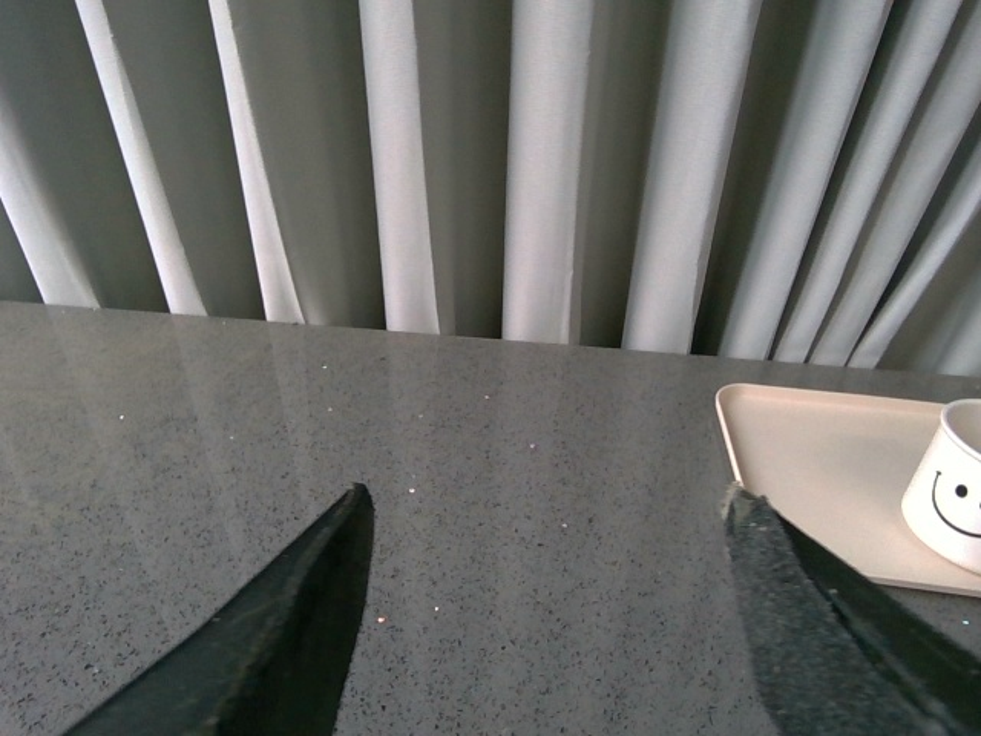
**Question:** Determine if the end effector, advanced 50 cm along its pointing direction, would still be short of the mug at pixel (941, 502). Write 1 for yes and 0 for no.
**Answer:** 0

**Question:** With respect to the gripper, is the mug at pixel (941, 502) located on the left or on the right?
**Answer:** Right.

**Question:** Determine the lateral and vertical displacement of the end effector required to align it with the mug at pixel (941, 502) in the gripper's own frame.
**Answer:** Right: 29.6 cm, down: 20.7 cm.

